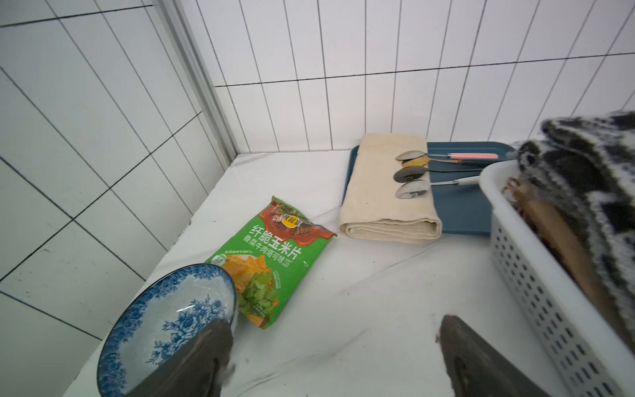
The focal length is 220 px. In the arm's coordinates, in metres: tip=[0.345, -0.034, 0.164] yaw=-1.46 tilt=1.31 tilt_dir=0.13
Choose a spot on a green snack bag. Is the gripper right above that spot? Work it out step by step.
Green snack bag: at (275, 254)
Going straight down, the gripper lands at: (334, 394)
Error right in the image ~ -0.073 m
Error up in the image ~ 0.139 m
Image right, in the arm's axes = (cos(yaw), sin(yaw)) = (cos(-1.46), sin(-1.46)) = (0.111, -0.994)
Image up, in the arm's axes = (-sin(yaw), cos(yaw)) = (0.994, 0.111)
Move = error right * image right + error up * image up = -0.073 * (0.111, -0.994) + 0.139 * (0.994, 0.111) = (0.130, 0.088) m
Goal = tip + move = (0.345, -0.034) + (0.130, 0.088) = (0.475, 0.054) m
Distance to move = sqrt(0.130**2 + 0.088**2) = 0.157 m
Lined up (within 0.02 m)? 0.157 >= 0.02, so no
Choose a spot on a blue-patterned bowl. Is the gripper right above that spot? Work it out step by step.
Blue-patterned bowl: at (164, 326)
Going straight down, the gripper lands at: (334, 394)
Error right in the image ~ -0.186 m
Error up in the image ~ 0.058 m
Image right, in the arm's axes = (cos(yaw), sin(yaw)) = (cos(-1.46), sin(-1.46)) = (0.111, -0.994)
Image up, in the arm's axes = (-sin(yaw), cos(yaw)) = (0.994, 0.111)
Move = error right * image right + error up * image up = -0.186 * (0.111, -0.994) + 0.058 * (0.994, 0.111) = (0.037, 0.191) m
Goal = tip + move = (0.345, -0.034) + (0.037, 0.191) = (0.382, 0.157) m
Distance to move = sqrt(0.037**2 + 0.191**2) = 0.195 m
Lined up (within 0.02 m)? 0.195 >= 0.02, so no
